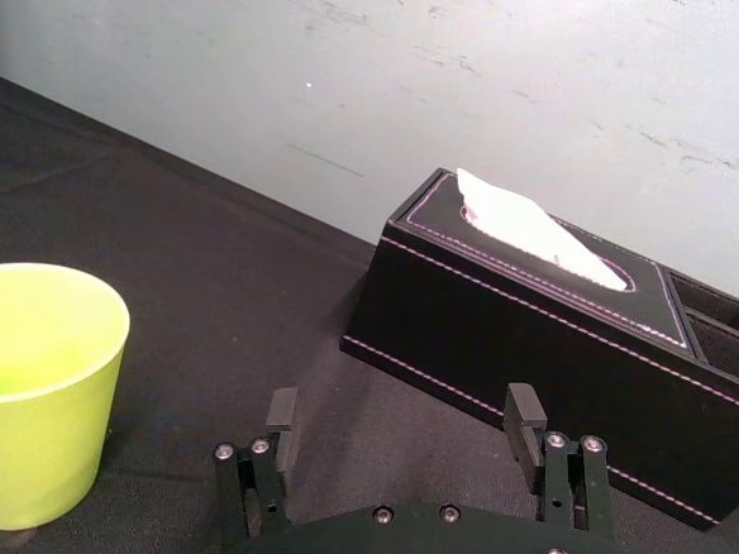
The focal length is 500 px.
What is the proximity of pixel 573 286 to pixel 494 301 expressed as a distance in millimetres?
48

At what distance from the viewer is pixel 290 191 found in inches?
29.65

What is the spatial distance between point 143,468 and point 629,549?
0.245 meters

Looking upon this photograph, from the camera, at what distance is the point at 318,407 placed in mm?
273

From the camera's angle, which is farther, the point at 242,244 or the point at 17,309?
the point at 242,244

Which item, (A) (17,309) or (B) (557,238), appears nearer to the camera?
(A) (17,309)

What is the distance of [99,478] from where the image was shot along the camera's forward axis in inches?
8.06

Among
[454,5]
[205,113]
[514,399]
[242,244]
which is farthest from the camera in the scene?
[205,113]

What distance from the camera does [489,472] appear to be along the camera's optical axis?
272mm

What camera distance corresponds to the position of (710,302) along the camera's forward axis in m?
0.339

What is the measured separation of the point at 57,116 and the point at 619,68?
1.892 ft

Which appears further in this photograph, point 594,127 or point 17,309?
point 594,127

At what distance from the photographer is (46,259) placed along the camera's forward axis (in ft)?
0.993

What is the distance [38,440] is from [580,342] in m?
0.237

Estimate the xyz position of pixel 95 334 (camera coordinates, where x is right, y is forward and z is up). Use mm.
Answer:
(-100, 182, -21)

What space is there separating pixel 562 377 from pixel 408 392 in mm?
90

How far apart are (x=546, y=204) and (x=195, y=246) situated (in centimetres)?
44.9

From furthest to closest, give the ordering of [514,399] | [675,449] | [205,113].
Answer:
[205,113] > [675,449] > [514,399]

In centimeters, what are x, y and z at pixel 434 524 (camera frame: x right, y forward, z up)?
(1.6, 11.9, -6.0)

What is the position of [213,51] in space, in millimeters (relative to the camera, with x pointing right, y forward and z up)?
(-219, 700, 318)

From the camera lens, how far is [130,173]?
419 mm

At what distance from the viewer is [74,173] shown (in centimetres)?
39.3

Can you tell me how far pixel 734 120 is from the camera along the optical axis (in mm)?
529
